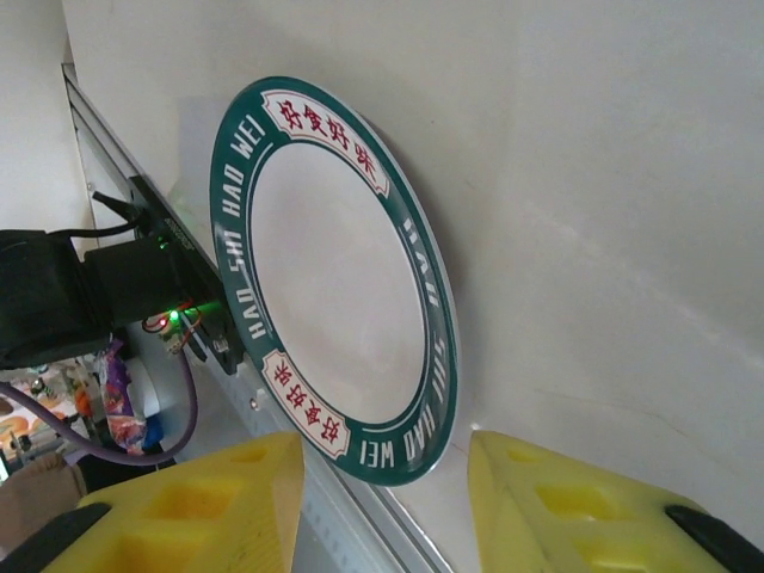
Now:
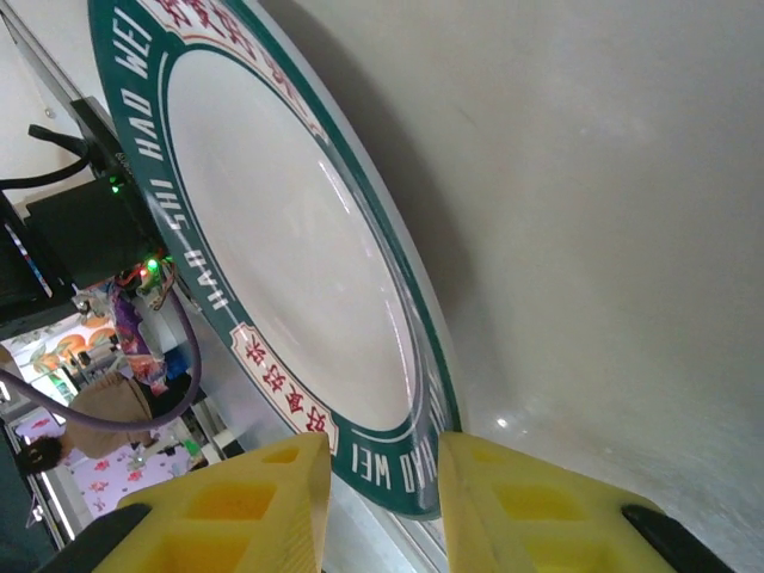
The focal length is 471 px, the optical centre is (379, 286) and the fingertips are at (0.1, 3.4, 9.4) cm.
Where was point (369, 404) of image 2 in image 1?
[380, 402]
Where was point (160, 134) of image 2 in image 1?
[244, 197]
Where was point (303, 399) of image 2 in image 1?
[321, 411]
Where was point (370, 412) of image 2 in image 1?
[380, 408]
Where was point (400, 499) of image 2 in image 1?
[402, 470]
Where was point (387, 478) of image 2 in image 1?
[391, 458]
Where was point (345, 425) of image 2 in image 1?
[357, 426]
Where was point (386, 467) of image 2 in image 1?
[390, 450]
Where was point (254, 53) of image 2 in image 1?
[348, 146]
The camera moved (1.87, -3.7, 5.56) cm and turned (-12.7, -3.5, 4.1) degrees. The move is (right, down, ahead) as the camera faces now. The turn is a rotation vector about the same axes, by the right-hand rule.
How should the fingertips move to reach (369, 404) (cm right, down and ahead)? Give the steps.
In image 1: (380, 402)
Lens distortion: small
Corrected for the turn = (380, 402) rotated by (12.7, 3.5, -4.1) degrees = (413, 294)
Shift in y = 294 − 404 = -110 px
Pixels from centre = 294 − 286 = 8 px
Depth = (focal length × move down − pixels from centre × move ahead) ÷ shift = (471 × (-3.7) − 8 × 5.56) ÷ (-110) = (-1742.7 − 44.48) ÷ (-110) = -1787.18 ÷ (-110) = 16.2 cm
Right of the camera = (x − centre x) × depth ÷ focal length = (369 − 379) × 16.2 ÷ 471 = -0.3 cm
Down from the camera = (y − centre y) × depth ÷ focal length = (404 − 286) × 16.2 ÷ 471 = 4.1 cm
From the fingertips = (right, down, depth) − fingertips = (-0.3, 4.1, 16.2) − (0.1, 3.4, 9.4) = (-0.4, 0.7, 6.8) cm
Would the fingertips close on that exact spot? no
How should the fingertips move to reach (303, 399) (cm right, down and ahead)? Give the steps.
In image 1: (321, 411)
Lens distortion: small
Corrected for the turn = (321, 411) rotated by (12.7, 3.5, -4.1) degrees = (357, 306)
Shift in y = 306 − 399 = -93 px
Pixels from centre = 306 − 286 = 20 px
Depth = (focal length × move down − pixels from centre × move ahead) ÷ shift = (471 × (-3.7) − 20 × 5.56) ÷ (-93) = (-1742.7 − 111.2) ÷ (-93) = -1853.9 ÷ (-93) = 19.9 cm
Right of the camera = (x − centre x) × depth ÷ focal length = (303 − 379) × 19.9 ÷ 471 = -3.2 cm
Down from the camera = (y − centre y) × depth ÷ focal length = (399 − 286) × 19.9 ÷ 471 = 4.8 cm
From the fingertips = (right, down, depth) − fingertips = (-3.2, 4.8, 19.9) − (0.1, 3.4, 9.4) = (-3.3, 1.4, 10.5) cm
Would the fingertips close on that exact spot? no
